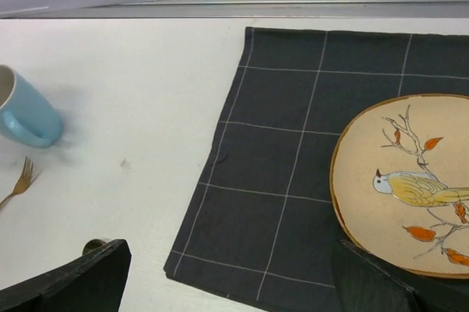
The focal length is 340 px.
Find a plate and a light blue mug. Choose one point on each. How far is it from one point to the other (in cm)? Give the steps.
Plate: at (417, 171), depth ≈ 34.8 cm
Light blue mug: at (14, 111), depth ≈ 41.8 cm
Gap in the image plane ≈ 47.1 cm
Depth gap = 41.8 - 34.8 = 7.0 cm
Straight-line distance = √(gap in the image plane² + depth gap²) = √(47.1² + 7.0²) = 47.6 cm
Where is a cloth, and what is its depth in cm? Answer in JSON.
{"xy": [260, 230], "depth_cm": 37.4}
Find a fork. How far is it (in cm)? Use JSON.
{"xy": [26, 179], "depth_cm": 48.8}
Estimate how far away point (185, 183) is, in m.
0.421
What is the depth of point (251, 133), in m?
0.420
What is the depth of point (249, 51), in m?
0.464
